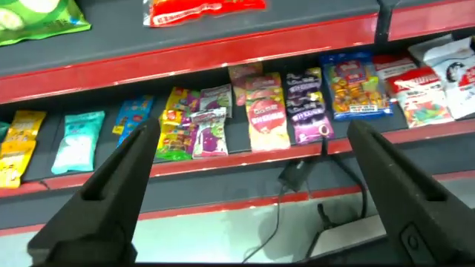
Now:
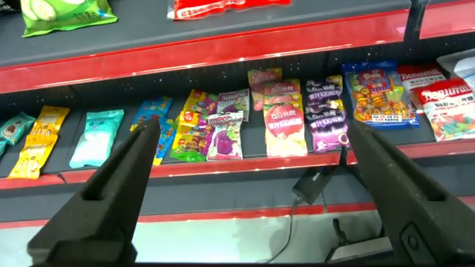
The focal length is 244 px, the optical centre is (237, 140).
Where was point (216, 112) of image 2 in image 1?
[199, 109]
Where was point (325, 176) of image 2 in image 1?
[309, 163]
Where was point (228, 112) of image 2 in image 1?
[211, 109]
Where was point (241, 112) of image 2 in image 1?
[224, 108]
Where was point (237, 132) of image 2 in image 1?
[221, 129]
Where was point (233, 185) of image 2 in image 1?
[220, 178]
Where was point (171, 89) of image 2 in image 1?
[152, 87]
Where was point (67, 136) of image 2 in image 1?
[45, 142]
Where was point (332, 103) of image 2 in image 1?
[312, 95]
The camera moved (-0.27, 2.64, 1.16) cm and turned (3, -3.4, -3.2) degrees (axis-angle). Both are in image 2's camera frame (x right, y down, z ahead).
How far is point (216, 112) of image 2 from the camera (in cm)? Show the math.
Match in image 1: (199, 109)
Lens distortion: small
Corrected for the turn = (199, 109) rotated by (-3, 3.4, 3.2) degrees = (215, 120)
Disparity in y = 120 - 112 = 8 px, too small to triangulate
Depth: about 77.1 cm
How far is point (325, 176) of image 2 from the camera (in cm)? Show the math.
Match in image 1: (309, 163)
Lens distortion: small
Corrected for the turn = (309, 163) rotated by (-3, 3.4, 3.2) degrees = (324, 181)
Disparity in y = 181 - 176 = 5 px, too small to triangulate
Depth: about 99.2 cm
